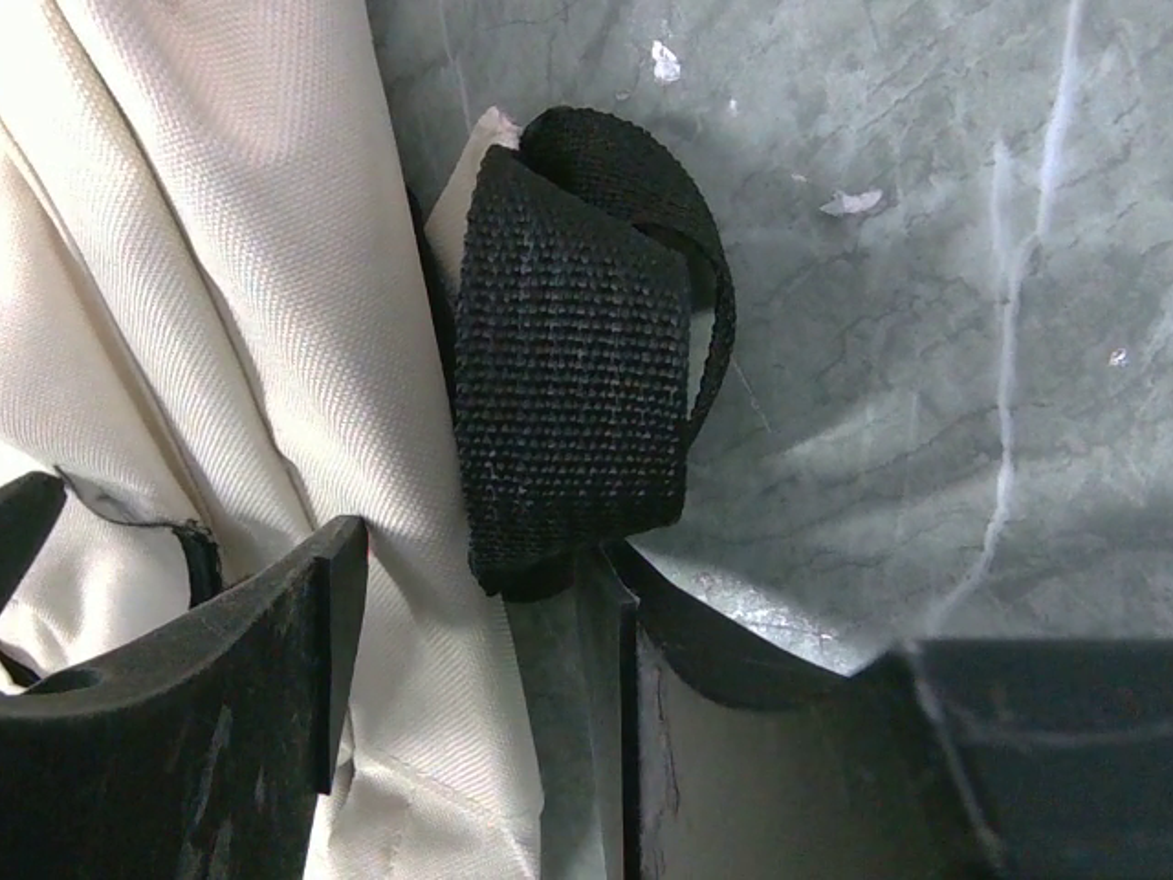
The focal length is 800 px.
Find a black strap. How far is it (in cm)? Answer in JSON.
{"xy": [592, 264], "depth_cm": 10.8}
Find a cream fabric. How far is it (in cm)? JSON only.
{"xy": [63, 257], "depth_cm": 14.9}
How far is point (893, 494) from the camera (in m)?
0.12
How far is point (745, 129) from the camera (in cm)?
11.6
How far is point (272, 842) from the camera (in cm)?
8.7
